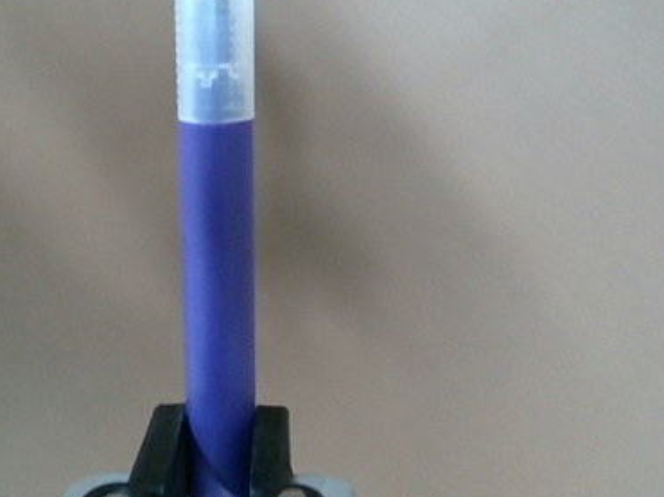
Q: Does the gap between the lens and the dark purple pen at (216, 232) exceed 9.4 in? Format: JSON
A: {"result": false}
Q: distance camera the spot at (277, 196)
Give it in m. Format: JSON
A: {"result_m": 0.262}
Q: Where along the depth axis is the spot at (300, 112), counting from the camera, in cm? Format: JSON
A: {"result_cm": 25.1}
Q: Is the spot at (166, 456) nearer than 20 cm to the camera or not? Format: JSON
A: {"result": true}
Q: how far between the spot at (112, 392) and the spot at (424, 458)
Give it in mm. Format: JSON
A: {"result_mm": 133}
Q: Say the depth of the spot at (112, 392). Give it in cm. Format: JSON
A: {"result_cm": 29.4}
